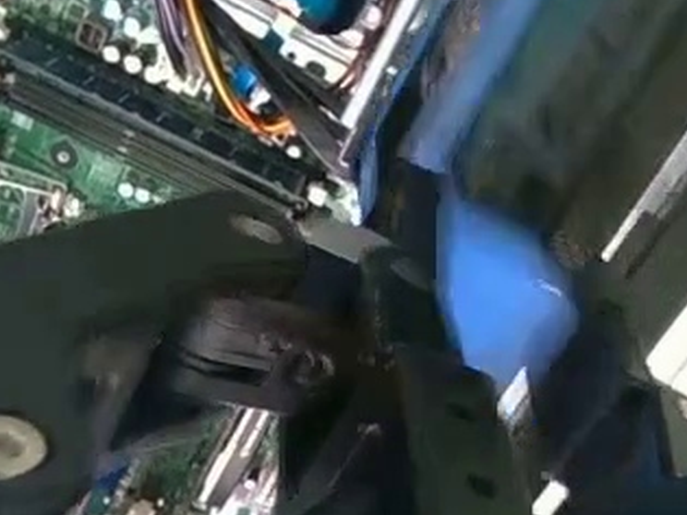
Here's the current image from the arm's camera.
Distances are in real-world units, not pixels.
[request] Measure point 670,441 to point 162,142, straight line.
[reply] 30.2 cm
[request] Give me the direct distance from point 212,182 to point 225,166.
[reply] 1.4 cm
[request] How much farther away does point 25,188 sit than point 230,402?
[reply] 29.0 cm
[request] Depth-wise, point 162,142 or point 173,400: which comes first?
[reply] Point 173,400
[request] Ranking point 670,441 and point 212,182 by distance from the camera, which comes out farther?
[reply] Point 212,182
